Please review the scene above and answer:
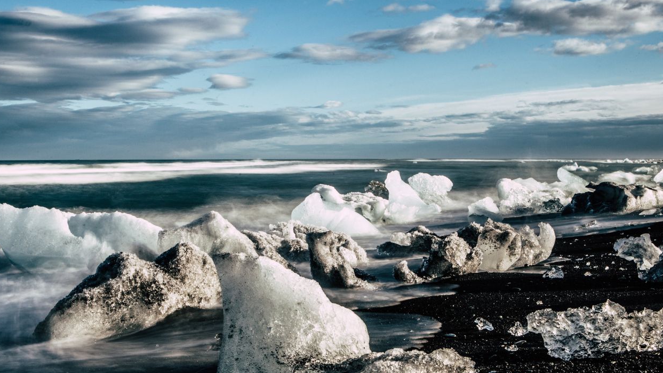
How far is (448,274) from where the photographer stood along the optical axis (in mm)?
5820

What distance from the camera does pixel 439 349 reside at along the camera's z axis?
2966mm

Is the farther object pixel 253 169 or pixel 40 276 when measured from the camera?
pixel 253 169

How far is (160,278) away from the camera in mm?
4669

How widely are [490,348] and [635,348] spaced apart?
795 mm

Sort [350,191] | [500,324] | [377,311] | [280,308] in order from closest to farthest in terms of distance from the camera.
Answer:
[280,308]
[500,324]
[377,311]
[350,191]

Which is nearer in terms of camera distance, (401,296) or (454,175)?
(401,296)

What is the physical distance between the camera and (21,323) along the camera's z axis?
501 cm

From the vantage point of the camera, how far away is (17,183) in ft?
82.1

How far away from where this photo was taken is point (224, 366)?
2939 millimetres

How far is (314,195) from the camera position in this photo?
1057cm

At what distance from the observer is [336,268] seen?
18.6ft

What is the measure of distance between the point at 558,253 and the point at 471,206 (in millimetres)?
5409

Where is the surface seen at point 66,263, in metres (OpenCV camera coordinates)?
(-3.32, 0.97, 6.87)

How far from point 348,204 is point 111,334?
9560 millimetres

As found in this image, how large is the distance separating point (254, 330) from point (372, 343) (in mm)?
1108

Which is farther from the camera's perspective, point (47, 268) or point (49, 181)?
point (49, 181)

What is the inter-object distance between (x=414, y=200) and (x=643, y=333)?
10.4 metres

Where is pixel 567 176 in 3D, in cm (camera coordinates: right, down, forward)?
(837, -36, 1922)

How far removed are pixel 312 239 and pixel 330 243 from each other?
0.68 feet

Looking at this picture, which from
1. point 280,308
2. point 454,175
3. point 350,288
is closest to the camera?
point 280,308

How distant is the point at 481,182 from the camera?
1101 inches

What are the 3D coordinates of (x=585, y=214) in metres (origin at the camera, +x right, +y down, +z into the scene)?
(5.56, 0.61, 11.92)
